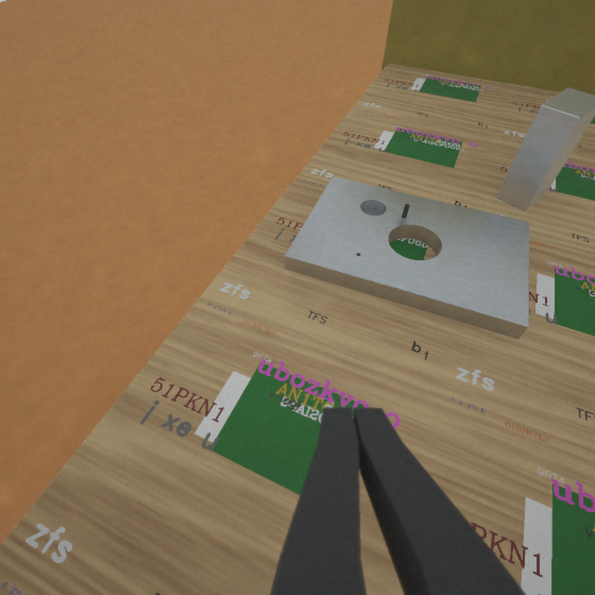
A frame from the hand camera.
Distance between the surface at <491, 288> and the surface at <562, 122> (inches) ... 7
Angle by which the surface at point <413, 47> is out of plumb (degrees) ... 0
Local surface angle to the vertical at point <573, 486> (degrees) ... 90
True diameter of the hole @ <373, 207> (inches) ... 1
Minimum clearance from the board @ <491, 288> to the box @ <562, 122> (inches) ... 2
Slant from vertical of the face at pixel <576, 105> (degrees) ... 90
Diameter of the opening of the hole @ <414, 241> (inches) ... 2
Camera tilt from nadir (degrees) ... 39
